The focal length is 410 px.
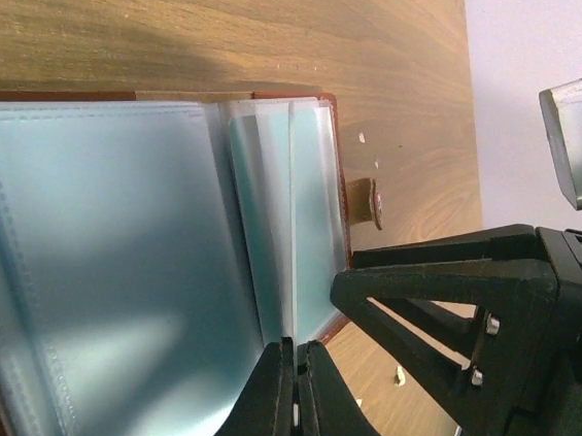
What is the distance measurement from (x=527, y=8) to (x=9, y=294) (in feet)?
1.972

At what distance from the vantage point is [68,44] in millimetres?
90

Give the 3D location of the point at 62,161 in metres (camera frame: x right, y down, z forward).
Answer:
(-0.046, -0.011, 0.081)

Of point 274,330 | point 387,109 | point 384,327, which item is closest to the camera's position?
point 274,330

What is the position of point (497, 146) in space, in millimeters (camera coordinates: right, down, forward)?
(275, -95, 536)

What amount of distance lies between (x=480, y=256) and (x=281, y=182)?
92 mm

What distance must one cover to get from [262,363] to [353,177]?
141 mm

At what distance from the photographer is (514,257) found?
0.164 m

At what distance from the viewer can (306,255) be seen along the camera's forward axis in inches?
6.11

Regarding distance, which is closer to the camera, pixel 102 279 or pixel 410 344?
pixel 102 279

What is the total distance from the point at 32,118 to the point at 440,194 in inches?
12.76

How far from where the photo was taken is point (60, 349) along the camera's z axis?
0.080m

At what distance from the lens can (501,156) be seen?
1.755 feet

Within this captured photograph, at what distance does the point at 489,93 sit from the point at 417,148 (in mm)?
305

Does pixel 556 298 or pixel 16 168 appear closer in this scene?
pixel 16 168

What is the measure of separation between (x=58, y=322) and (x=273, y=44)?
12.1cm

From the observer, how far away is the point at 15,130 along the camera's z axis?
0.244 feet

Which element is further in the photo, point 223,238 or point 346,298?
point 346,298

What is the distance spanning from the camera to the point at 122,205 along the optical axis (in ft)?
0.301

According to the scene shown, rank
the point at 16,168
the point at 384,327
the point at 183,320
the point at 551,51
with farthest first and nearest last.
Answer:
1. the point at 551,51
2. the point at 384,327
3. the point at 183,320
4. the point at 16,168

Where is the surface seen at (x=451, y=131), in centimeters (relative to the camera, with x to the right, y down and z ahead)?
(15.7, -8.4, 39.2)

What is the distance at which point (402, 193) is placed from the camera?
0.878ft

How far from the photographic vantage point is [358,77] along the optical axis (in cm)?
21.8
